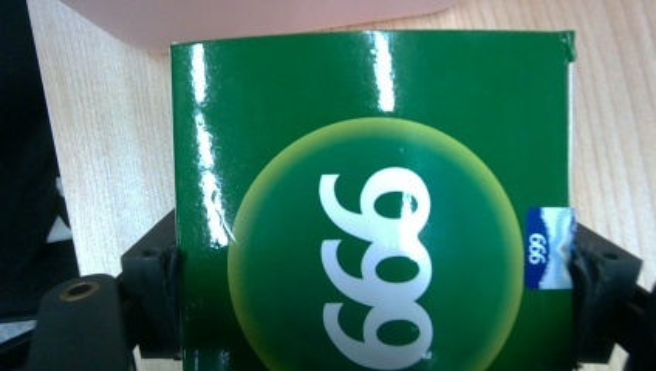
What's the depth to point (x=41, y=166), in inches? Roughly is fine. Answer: Looks like 9 inches.
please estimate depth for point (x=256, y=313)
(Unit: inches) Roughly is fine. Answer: About 3 inches from the camera.
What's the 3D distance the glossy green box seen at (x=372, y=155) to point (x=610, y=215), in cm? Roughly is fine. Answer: It comes to 14 centimetres.
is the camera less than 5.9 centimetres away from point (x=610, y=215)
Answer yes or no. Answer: no
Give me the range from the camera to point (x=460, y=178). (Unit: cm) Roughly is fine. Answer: 6 centimetres from the camera.
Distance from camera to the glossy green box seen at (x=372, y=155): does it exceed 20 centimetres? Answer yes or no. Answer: no
